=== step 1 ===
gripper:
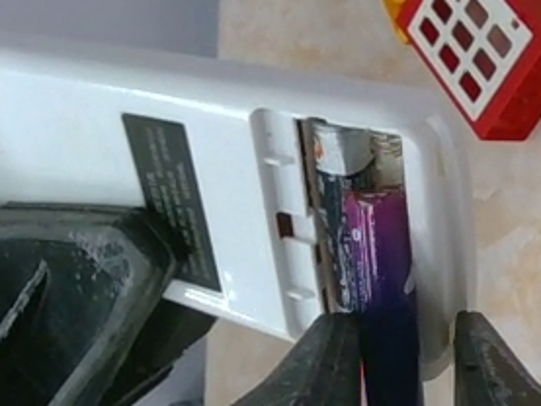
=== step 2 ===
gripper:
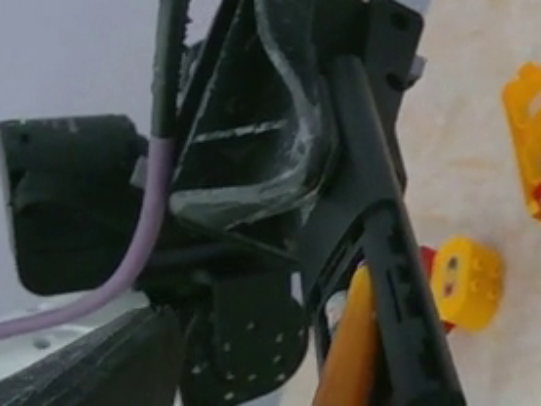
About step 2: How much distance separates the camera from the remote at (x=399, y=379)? 0.15 m.
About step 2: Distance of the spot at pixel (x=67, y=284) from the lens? 0.36 m.
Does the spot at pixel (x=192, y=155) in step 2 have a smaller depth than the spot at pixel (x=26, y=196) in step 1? No.
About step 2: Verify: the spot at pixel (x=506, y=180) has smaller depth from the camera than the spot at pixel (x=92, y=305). No.
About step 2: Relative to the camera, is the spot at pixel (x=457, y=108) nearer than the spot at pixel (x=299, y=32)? No.
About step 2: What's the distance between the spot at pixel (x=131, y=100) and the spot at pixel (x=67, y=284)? 0.43 m.
